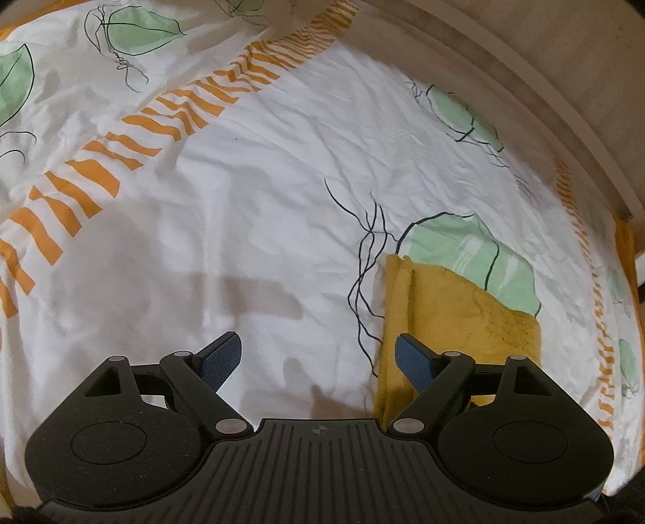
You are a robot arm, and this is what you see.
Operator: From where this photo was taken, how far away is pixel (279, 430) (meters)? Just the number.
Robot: 0.057
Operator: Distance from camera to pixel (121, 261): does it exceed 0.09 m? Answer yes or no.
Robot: yes
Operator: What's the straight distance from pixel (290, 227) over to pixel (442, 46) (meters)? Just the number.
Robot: 0.844
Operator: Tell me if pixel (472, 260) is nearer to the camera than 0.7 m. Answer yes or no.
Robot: yes
